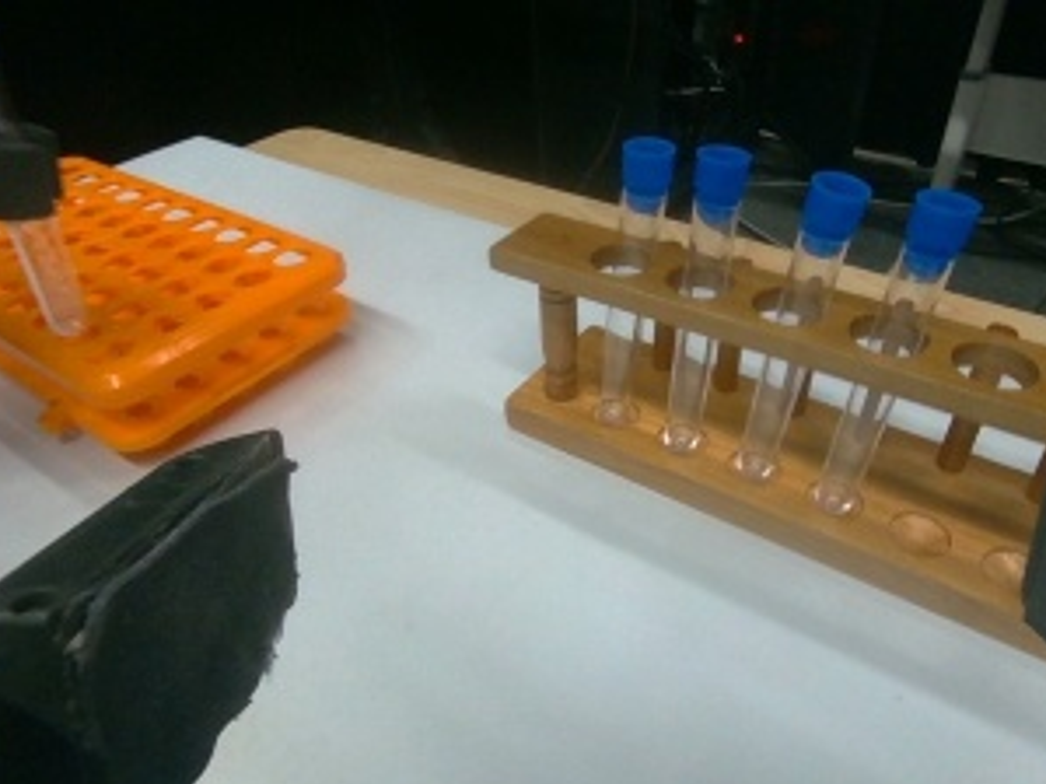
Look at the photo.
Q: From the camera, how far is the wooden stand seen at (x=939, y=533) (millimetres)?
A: 255 millimetres.
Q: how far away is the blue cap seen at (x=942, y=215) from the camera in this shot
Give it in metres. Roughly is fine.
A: 0.19 metres.
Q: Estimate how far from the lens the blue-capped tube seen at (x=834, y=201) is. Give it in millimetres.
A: 204 millimetres.
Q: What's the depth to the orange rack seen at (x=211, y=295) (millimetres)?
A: 328 millimetres.
